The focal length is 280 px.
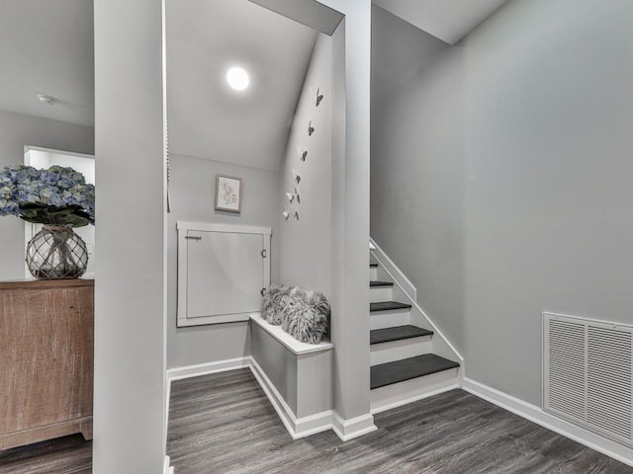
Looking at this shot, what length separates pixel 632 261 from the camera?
1.39 m

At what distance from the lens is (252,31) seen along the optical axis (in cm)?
203

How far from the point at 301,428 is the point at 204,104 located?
2421 millimetres

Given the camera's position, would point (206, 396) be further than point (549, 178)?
Yes

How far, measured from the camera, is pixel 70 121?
2070 millimetres

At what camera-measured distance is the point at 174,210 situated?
7.91 ft

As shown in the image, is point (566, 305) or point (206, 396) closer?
point (566, 305)

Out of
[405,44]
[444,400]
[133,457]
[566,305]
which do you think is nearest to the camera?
[133,457]

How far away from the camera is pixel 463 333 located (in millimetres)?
2154

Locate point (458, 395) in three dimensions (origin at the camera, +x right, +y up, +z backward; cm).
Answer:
(102, -114, -202)

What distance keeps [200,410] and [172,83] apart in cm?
236

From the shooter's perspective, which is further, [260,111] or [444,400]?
[260,111]

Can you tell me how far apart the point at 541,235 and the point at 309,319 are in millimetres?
1529

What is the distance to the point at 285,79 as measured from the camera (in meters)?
2.35

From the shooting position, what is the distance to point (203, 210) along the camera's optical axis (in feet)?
8.28

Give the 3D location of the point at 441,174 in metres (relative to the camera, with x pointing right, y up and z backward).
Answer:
(1.06, 0.53, -2.37)

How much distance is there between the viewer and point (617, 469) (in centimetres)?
133

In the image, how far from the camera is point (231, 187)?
2631 mm

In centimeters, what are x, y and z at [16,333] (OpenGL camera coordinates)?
(-115, -37, -108)

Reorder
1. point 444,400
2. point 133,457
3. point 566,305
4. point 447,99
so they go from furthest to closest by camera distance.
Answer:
point 447,99 > point 444,400 > point 566,305 > point 133,457

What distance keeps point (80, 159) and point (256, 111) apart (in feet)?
4.51

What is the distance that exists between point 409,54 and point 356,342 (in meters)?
2.69

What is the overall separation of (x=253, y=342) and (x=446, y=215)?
6.52 ft
